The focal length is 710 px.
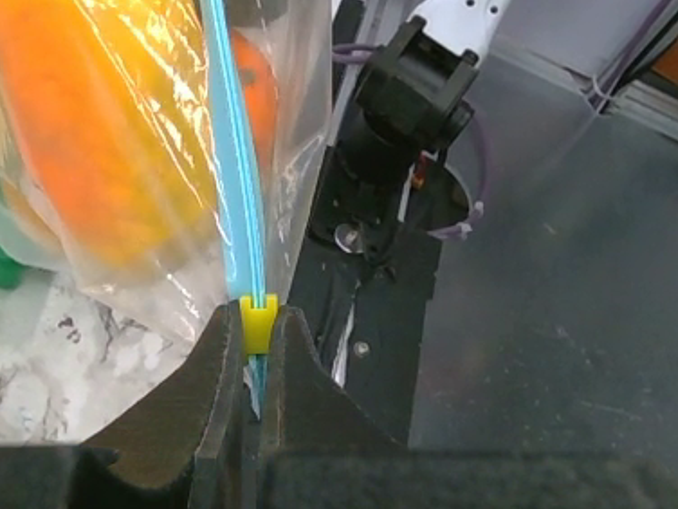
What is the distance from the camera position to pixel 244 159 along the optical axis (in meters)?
0.15

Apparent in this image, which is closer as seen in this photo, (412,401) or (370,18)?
(412,401)

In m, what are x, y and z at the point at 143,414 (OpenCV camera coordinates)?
(-0.025, 0.020, 0.088)

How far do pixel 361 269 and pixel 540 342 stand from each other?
165 millimetres

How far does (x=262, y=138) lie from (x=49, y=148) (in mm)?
54

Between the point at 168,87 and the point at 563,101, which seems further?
the point at 563,101

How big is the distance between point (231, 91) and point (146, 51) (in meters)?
0.03

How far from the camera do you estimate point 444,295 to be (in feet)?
1.95

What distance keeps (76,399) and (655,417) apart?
464 millimetres

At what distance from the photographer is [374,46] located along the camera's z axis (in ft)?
2.46

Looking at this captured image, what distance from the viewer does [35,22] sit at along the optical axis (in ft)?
0.50

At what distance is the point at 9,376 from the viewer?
42.5 centimetres

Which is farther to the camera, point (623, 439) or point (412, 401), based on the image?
point (623, 439)

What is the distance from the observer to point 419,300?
1.900ft

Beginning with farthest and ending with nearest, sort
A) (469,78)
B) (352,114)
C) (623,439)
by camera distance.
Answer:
(352,114), (623,439), (469,78)

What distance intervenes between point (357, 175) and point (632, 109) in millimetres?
433

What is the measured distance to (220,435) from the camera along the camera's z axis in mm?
82

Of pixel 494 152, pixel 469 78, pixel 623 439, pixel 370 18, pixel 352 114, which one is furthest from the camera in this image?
pixel 370 18

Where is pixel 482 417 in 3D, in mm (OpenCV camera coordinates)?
(107, 122, 541)

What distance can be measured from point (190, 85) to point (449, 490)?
0.14m

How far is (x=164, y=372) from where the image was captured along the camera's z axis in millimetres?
466

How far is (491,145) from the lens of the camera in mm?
729

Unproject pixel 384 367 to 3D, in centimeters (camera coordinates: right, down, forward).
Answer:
(3.4, 8.3, 53.2)
